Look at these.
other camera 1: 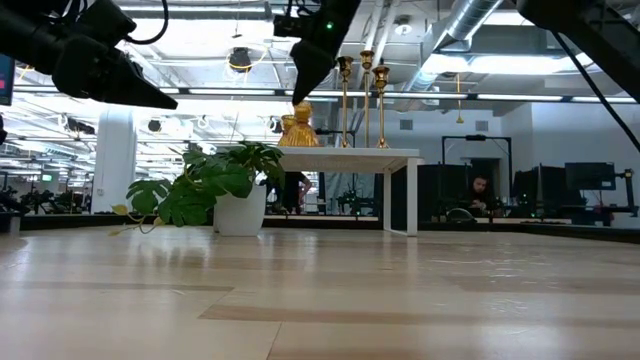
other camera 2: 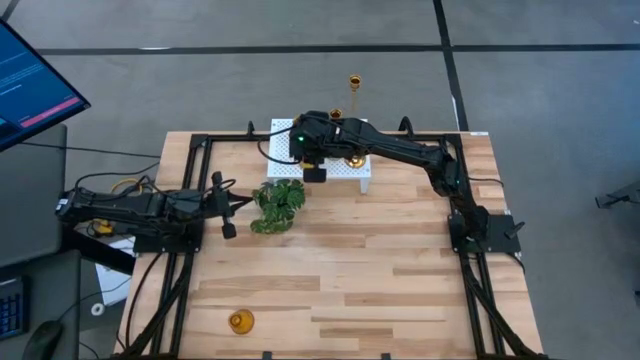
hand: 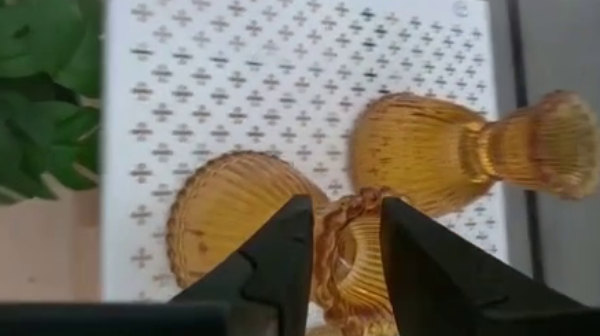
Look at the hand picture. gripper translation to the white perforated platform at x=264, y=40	Left: 2.9 centimetres, up: 2.7 centimetres, forward: 10.7 centimetres.
